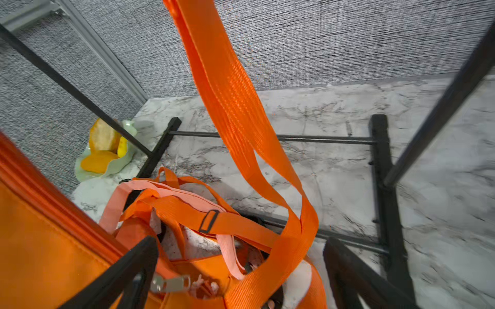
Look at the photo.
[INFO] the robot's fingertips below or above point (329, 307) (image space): Above.
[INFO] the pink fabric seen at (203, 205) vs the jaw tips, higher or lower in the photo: Higher.
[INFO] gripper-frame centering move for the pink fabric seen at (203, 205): 82 millimetres left, then 173 millimetres down.
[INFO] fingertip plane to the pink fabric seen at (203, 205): 216 millimetres.
